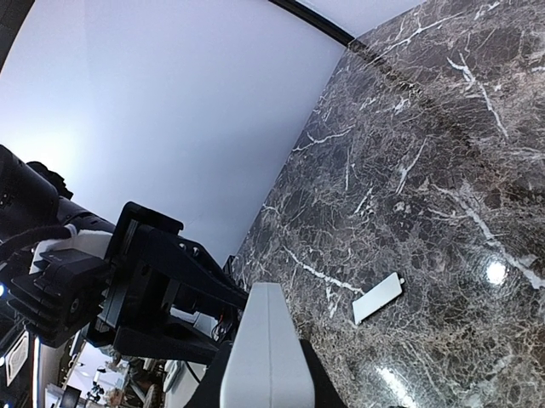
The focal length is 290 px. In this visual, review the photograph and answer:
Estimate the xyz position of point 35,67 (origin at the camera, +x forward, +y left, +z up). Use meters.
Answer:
(0.614, 0.680, 0.407)

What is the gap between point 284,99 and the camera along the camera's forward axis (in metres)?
0.748

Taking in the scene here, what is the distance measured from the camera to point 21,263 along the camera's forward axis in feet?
0.274

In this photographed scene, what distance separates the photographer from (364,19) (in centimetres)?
59.7

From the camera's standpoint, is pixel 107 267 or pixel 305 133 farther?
pixel 305 133

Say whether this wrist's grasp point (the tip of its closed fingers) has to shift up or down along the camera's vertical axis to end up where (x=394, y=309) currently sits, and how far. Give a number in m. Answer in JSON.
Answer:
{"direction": "down", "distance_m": 0.040}

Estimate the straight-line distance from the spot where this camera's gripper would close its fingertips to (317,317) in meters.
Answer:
0.256

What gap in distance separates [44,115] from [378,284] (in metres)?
0.912

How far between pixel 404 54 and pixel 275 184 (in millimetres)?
454

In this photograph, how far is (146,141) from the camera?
72.6 centimetres

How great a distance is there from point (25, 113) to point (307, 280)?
89.9 centimetres

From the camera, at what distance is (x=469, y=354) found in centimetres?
14.3

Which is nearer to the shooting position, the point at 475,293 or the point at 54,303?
the point at 54,303

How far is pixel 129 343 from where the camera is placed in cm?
14.9

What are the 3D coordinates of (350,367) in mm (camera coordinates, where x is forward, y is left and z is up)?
(237, -81, -154)

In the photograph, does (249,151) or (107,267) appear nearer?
(107,267)

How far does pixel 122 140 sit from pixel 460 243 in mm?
778

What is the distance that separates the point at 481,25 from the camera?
0.769ft

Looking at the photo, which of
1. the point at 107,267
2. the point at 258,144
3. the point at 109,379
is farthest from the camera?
the point at 109,379

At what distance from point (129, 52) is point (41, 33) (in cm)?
32.5

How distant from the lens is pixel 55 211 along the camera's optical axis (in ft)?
0.567

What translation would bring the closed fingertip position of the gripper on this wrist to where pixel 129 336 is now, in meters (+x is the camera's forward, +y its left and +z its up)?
(0.055, 0.081, -0.026)

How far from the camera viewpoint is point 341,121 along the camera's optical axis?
0.523m

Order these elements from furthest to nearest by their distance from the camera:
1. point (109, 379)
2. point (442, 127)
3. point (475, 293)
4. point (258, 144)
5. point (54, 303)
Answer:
point (109, 379)
point (258, 144)
point (442, 127)
point (475, 293)
point (54, 303)

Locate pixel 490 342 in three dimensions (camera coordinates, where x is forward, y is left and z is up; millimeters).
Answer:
(133, -144, -88)

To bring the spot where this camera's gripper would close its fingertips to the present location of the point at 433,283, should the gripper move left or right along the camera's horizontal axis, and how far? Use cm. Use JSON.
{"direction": "right", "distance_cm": 13.5}

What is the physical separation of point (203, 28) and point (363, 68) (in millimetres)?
434
